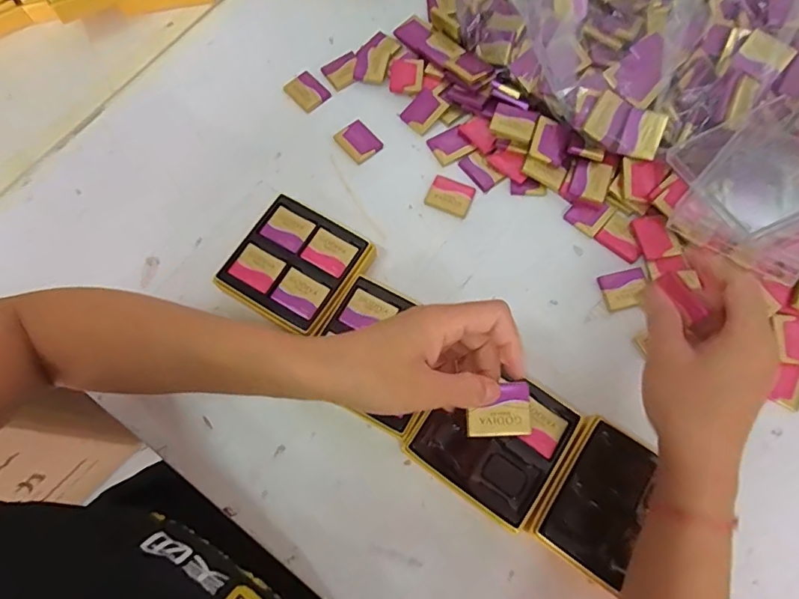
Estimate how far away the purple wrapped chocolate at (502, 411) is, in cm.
30.5
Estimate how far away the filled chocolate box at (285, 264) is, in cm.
41.6
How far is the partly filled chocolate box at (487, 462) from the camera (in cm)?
36.8
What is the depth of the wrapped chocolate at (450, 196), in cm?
44.9
